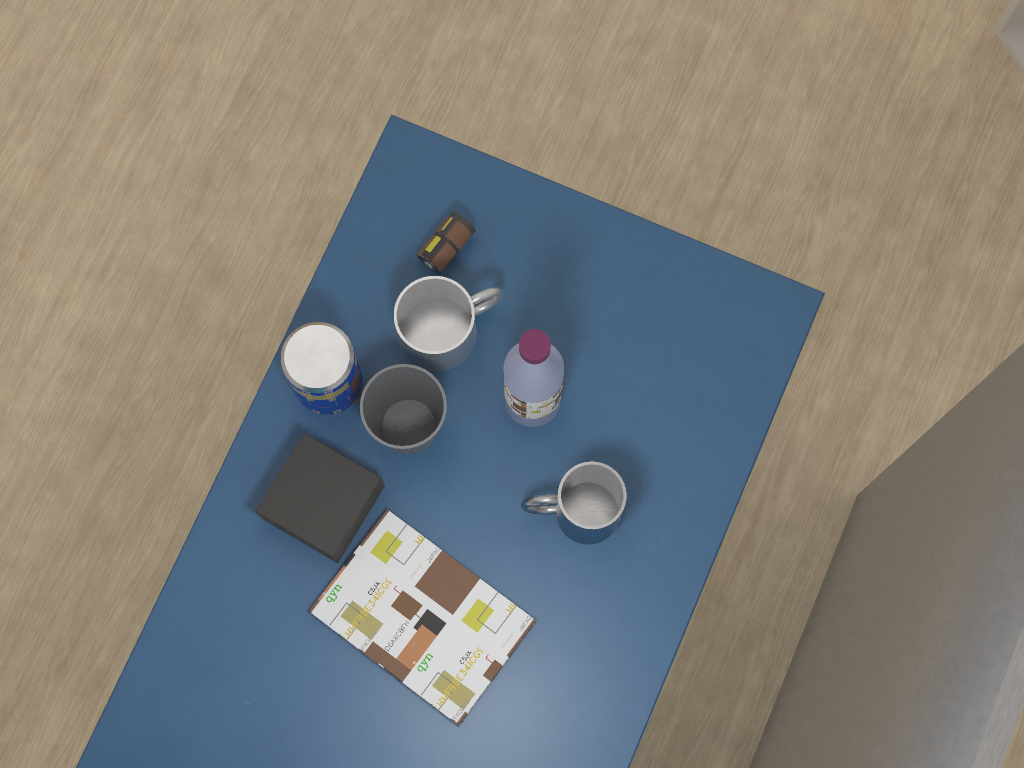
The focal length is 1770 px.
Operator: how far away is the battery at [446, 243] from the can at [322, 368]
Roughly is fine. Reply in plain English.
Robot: Close to 0.2 m.
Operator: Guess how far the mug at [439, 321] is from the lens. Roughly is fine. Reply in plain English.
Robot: Somewhere near 1.9 m.
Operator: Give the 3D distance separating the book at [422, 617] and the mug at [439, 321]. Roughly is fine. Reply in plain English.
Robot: I'd say 0.3 m.
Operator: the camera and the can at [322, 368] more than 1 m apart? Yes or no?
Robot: Yes
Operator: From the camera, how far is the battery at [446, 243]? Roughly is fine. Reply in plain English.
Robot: Around 1.9 m.
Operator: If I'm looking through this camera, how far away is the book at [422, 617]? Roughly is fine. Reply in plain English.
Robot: I'd estimate 1.8 m.
